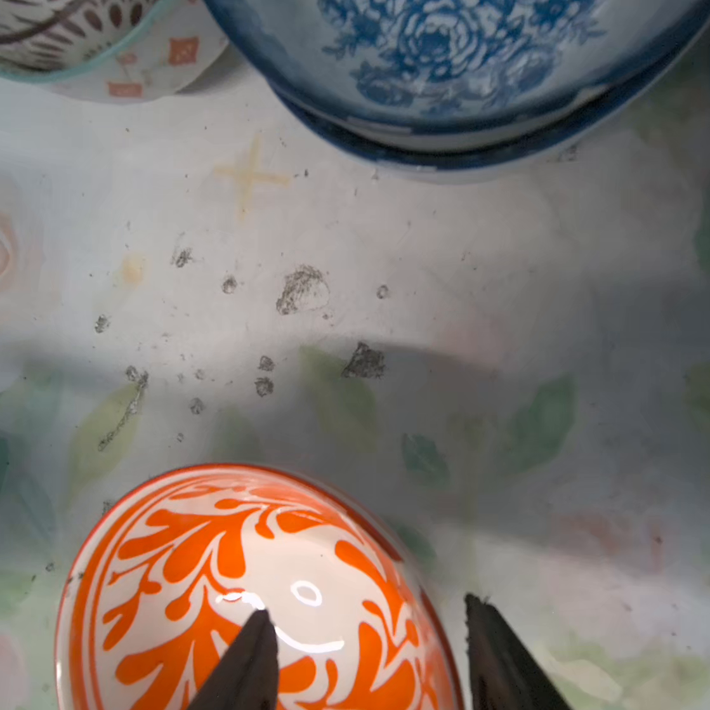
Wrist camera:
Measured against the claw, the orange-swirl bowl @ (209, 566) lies left.
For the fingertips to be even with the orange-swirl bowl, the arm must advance 3.8 cm.
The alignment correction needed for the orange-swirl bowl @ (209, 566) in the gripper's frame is 5.0 cm to the left and 2.8 cm down.
